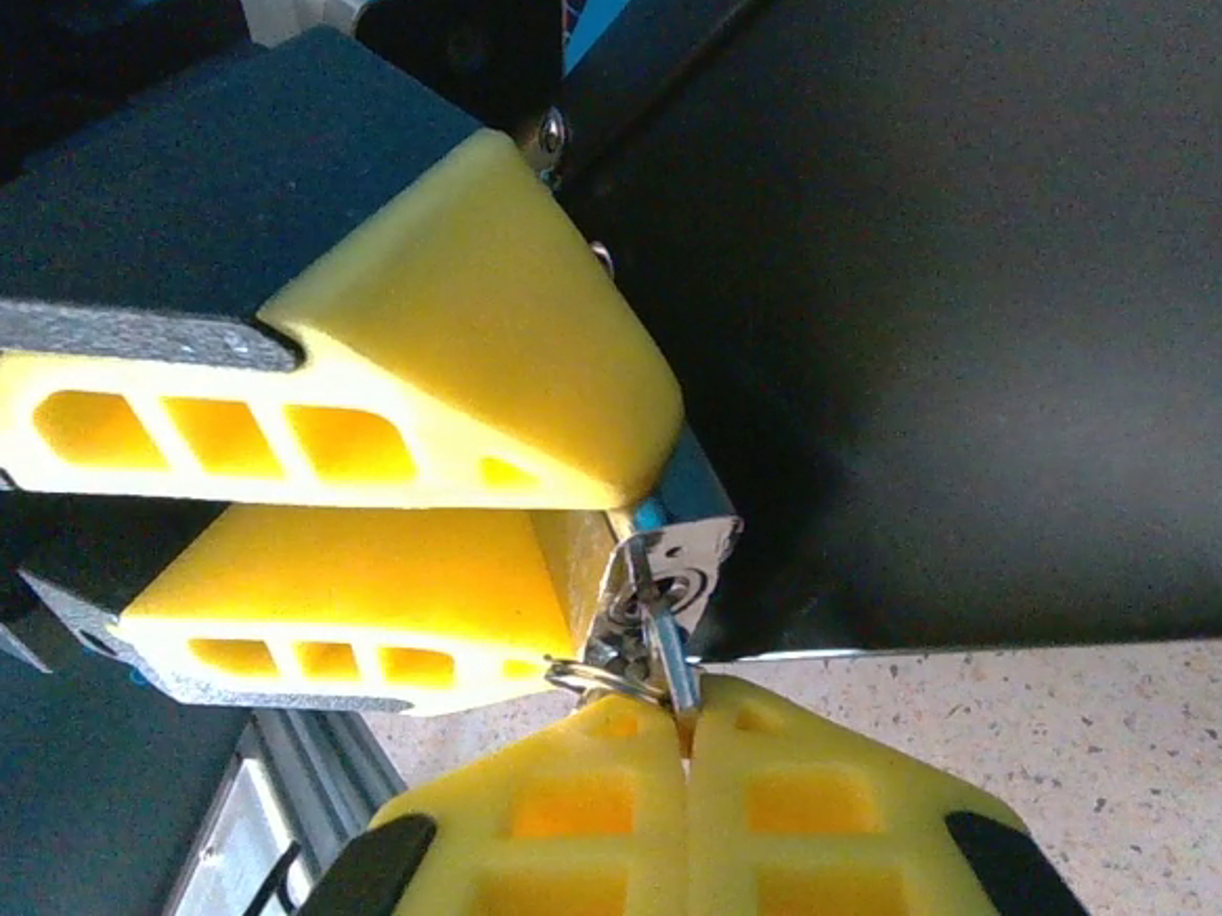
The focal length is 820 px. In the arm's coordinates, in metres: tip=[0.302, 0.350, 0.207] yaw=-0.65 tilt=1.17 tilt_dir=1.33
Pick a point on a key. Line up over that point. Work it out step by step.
Key: at (673, 665)
Going straight down, the gripper lands at: (1186, 828)
Error right in the picture: about 0.006 m, after correcting for the viewing angle (in raw pixels, the point is left of the landing spot)
Error up in the picture: about 0.003 m
Picture right, in the arm's axes = (cos(yaw), sin(yaw)) = (cos(-0.65), sin(-0.65)) = (0.796, -0.605)
Picture up, in the arm's axes = (-sin(yaw), cos(yaw)) = (0.605, 0.796)
Move = error right * picture right + error up * picture up = 0.006 * (0.796, -0.605) + 0.003 * (0.605, 0.796) = (0.007, -0.001) m
New position = tip + move = (0.302, 0.350) + (0.007, -0.001) = (0.309, 0.349) m
Length of the move = sqrt(0.007^2 + (-0.001)^2) = 0.007 m
Lined up to begin with (within 0.02 m)? 0.007 < 0.02, so yes
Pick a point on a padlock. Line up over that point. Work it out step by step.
Padlock: at (667, 573)
Going straight down, the gripper lands at: (1186, 828)
Error right in the picture: about 0.008 m, after correcting for the viewing angle (in raw pixels, the point is left of the landing spot)
Error up in the picture: about 0.013 m
Picture right, in the arm's axes = (cos(yaw), sin(yaw)) = (cos(-0.65), sin(-0.65)) = (0.796, -0.605)
Picture up, in the arm's axes = (-sin(yaw), cos(yaw)) = (0.605, 0.796)
Move = error right * picture right + error up * picture up = 0.008 * (0.796, -0.605) + 0.013 * (0.605, 0.796) = (0.014, 0.006) m
New position = tip + move = (0.302, 0.350) + (0.014, 0.006) = (0.316, 0.356) m
Length of the move = sqrt(0.014^2 + 0.006^2) = 0.015 m
Lined up to begin with (within 0.02 m)? 0.015 < 0.02, so yes
